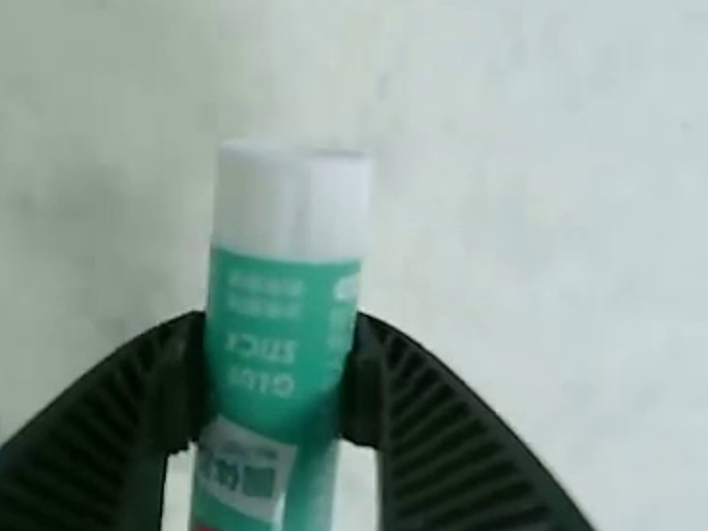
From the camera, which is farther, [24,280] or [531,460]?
[24,280]

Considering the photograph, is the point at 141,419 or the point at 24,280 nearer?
the point at 141,419

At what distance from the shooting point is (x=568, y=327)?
17.5 cm

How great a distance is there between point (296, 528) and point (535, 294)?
0.071m

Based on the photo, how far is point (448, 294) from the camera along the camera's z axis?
17.0 centimetres

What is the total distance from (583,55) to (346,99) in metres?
0.047

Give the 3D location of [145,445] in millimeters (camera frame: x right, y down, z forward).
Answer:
(-25, 22, 105)

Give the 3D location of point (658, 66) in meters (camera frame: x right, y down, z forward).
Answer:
(0.059, -0.039, 0.172)

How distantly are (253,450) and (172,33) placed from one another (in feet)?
0.252

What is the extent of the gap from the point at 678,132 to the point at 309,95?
73 mm

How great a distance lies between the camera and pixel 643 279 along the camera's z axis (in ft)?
0.580

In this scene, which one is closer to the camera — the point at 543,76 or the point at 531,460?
the point at 531,460

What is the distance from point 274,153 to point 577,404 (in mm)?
90

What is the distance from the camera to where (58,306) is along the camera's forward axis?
15.6cm

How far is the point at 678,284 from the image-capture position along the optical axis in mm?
178

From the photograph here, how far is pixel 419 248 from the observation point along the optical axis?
0.168 metres

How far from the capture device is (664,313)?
178 millimetres

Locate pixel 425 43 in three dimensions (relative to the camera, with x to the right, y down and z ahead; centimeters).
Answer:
(1.3, -4.2, 16.3)

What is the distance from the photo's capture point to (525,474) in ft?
0.329

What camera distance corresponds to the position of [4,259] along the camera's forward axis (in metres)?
0.153

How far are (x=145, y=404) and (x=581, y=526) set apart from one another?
5.4 cm
